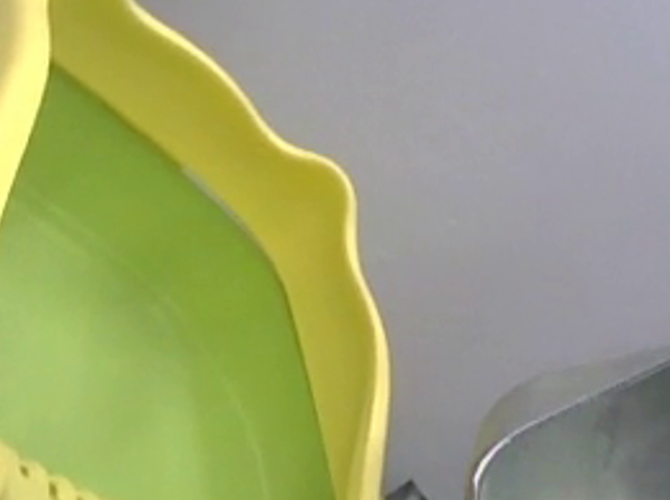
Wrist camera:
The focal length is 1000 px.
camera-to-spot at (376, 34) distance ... 789 millimeters
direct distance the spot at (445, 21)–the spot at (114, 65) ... 288 millimeters
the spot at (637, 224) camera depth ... 762 millimeters
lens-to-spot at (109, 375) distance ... 593 millimeters
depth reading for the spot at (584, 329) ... 785 millimeters
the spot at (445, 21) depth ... 775 millimeters
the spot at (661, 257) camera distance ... 761 millimeters
